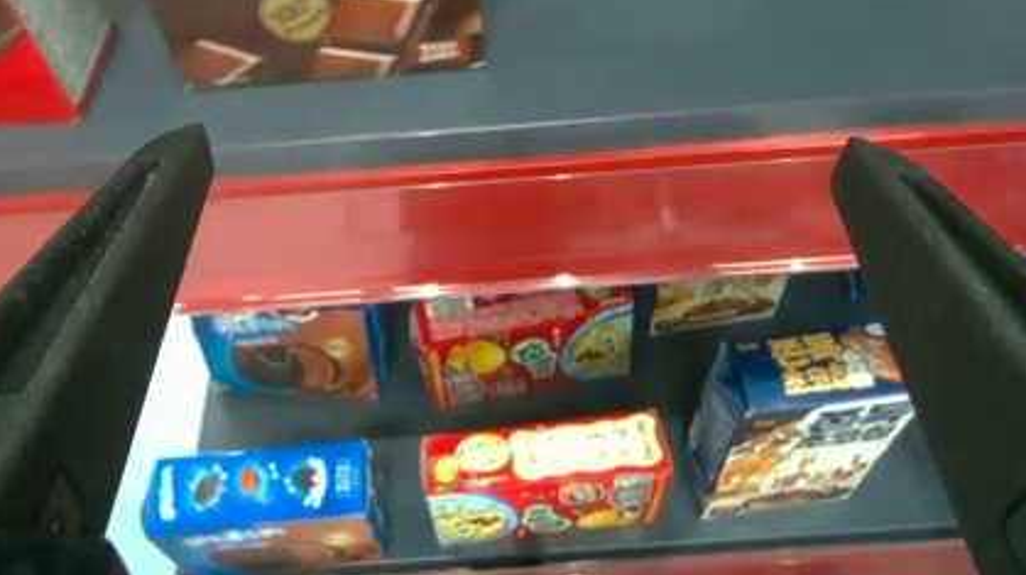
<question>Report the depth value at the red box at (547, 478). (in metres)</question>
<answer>Approx. 0.443 metres.</answer>
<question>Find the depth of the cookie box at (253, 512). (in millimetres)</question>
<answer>Approx. 436 millimetres.</answer>
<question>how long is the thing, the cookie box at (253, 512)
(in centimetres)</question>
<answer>Approx. 12.8 centimetres.</answer>
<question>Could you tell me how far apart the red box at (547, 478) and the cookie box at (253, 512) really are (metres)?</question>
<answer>Approx. 0.162 metres.</answer>
